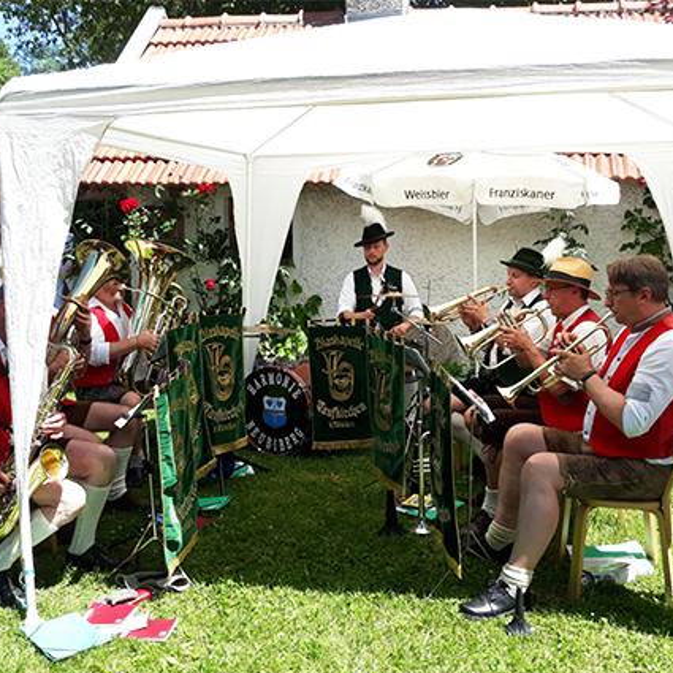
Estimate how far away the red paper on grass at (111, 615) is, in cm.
376.6
